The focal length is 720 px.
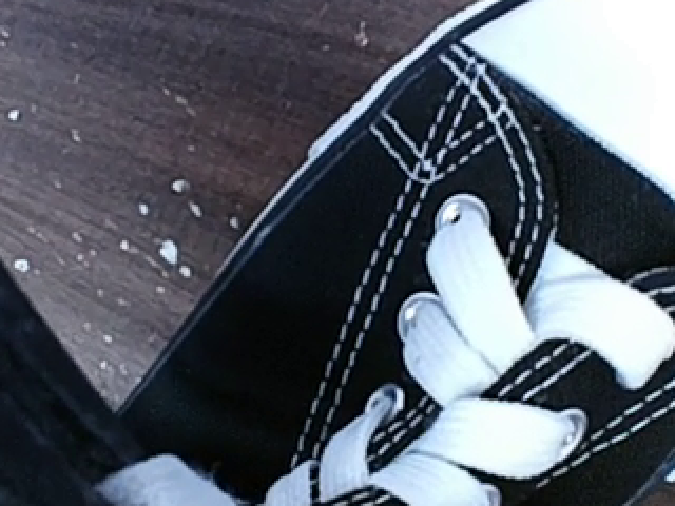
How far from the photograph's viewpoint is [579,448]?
0.329 feet

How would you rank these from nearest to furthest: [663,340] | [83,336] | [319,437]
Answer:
1. [663,340]
2. [319,437]
3. [83,336]

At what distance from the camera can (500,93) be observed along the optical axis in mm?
113

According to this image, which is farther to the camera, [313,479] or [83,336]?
[83,336]

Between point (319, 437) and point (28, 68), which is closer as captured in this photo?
point (319, 437)

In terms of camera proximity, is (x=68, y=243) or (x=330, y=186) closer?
(x=330, y=186)

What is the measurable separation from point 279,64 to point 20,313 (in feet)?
0.382

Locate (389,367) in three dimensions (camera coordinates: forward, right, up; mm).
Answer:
(111, 8, -18)

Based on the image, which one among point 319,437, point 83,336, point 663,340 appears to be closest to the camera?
point 663,340

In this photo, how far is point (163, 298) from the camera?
0.157 meters

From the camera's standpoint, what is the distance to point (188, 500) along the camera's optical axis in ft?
0.236

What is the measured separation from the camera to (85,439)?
64mm

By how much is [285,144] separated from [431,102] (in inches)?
1.90

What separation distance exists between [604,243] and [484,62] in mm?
38

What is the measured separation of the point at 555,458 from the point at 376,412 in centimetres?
2.8

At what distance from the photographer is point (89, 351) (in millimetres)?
157

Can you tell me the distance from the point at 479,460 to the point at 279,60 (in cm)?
10.6

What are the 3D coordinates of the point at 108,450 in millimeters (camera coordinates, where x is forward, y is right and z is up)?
(66, -22, -19)

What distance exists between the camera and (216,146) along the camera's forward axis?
162mm

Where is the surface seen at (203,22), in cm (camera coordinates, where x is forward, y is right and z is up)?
(16.8, -3.2, 5.7)

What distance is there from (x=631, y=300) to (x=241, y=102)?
0.103m

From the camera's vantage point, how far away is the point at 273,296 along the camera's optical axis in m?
0.123

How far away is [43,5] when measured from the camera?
0.179 metres
